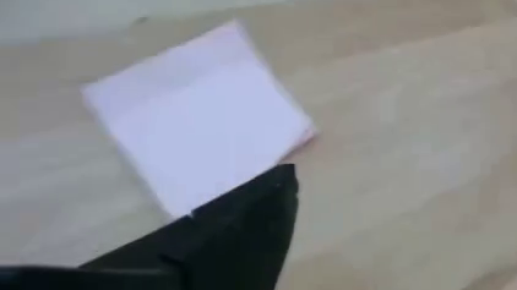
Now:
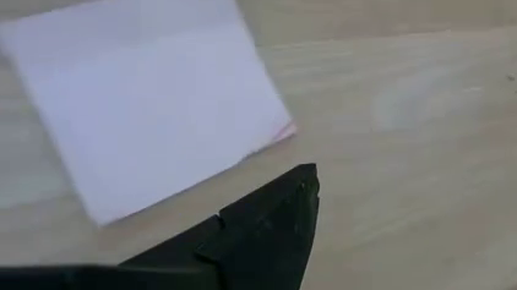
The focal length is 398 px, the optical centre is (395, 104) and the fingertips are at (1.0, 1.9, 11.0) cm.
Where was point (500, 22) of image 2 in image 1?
[469, 24]
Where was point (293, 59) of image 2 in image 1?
[307, 79]
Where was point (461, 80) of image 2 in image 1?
[448, 73]
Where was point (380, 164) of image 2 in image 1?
[392, 149]
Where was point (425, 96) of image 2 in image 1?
[420, 90]
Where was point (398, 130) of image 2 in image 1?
[402, 120]
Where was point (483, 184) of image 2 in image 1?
[484, 155]
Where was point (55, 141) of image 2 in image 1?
[134, 166]
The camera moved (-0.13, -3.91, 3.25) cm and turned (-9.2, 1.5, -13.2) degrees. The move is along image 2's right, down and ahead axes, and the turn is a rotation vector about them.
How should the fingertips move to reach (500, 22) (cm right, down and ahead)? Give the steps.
Match in image 1: (469, 24)
Lens distortion: small
Without the rotation = (469, 24) rotated by (9.2, -1.5, 13.2) degrees = (486, -25)
Disparity in y = -25 - 22 = -47 px
Pixels from centre = -25 - 104 = -129 px
Depth = (focal length × move down - pixels from centre × move ahead) / disparity = (398 × (-3.91) - (-129) × 3.25) / (-47) = (-1556.18 - (-419.25)) / (-47) = -1136.93 / (-47) = 24.2 cm
Right of the camera = (x - centre x) × depth / focal length = (500 - 395) × 24.2 / 398 = 6.4 cm
Down from the camera = (y - centre y) × depth / focal length = (22 - 104) × 24.2 / 398 = -5.0 cm
Offset = (right, down, depth) - fingertips = (6.4, -5.0, 24.2) - (1.0, 1.9, 11.0) = (5.4, -6.9, 13.2) cm
Is that point where the fingertips would close? no
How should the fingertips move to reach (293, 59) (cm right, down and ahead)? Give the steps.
Match in image 1: (307, 79)
Lens distortion: small
Without the rotation = (307, 79) rotated by (9.2, -1.5, 13.2) degrees = (309, -8)
Disparity in y = -8 - 59 = -67 px
Pixels from centre = -8 - 104 = -112 px
Depth = (focal length × move down - pixels from centre × move ahead) / disparity = (398 × (-3.91) - (-112) × 3.25) / (-67) = (-1556.18 - (-364)) / (-67) = -1192.18 / (-67) = 17.8 cm
Right of the camera = (x - centre x) × depth / focal length = (293 - 395) × 17.8 / 398 = -4.6 cm
Down from the camera = (y - centre y) × depth / focal length = (59 - 104) × 17.8 / 398 = -2.0 cm
Offset = (right, down, depth) - fingertips = (-4.6, -2.0, 17.8) - (1.0, 1.9, 11.0) = (-5.6, -3.9, 6.8) cm
Is that point where the fingertips would close? no
